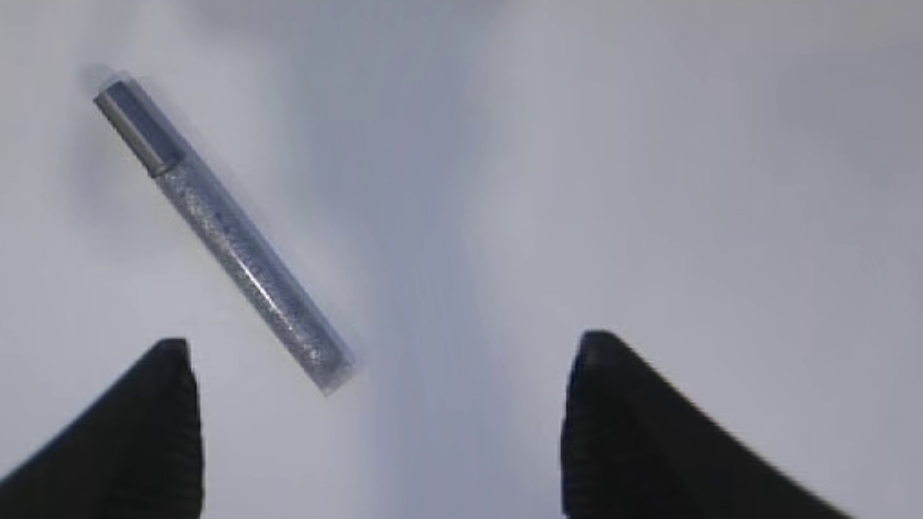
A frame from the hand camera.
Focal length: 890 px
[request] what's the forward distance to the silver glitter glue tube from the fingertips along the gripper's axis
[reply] 17.2 centimeters
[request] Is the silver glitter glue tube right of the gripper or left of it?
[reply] Left
